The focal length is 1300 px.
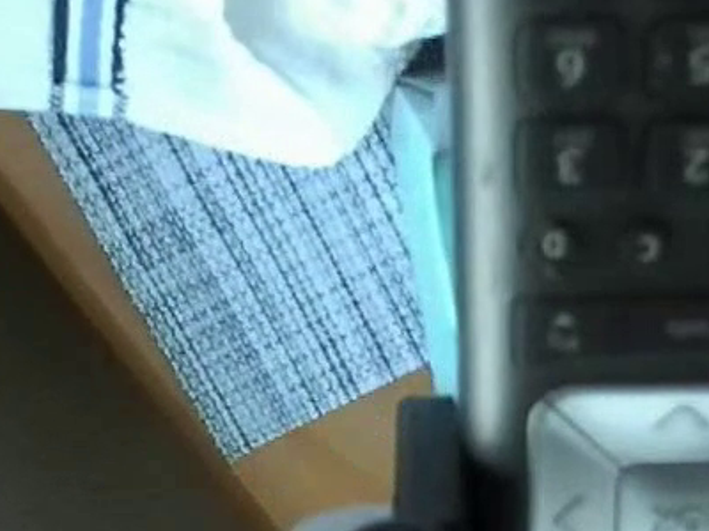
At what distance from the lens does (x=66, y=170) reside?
0.319m

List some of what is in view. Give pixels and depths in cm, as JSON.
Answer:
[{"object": "remote", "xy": [685, 200], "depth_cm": 13.1}]

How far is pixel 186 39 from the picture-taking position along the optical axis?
30.2 centimetres

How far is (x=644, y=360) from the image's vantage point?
0.137 metres

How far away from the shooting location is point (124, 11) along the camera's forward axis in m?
0.302

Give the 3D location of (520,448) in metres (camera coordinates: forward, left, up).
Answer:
(0.142, -0.018, -0.020)

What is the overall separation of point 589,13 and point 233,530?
24.6 centimetres

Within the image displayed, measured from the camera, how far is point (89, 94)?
0.308 metres

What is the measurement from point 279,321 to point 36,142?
0.073m

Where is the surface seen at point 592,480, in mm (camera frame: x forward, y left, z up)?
(142, -26, -24)

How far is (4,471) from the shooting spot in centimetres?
32.7

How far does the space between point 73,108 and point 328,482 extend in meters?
0.116

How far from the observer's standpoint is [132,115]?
1.016ft

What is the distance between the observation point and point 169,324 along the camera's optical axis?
33.0 cm

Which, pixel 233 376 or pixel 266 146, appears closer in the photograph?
pixel 266 146

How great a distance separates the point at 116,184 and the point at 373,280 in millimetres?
67
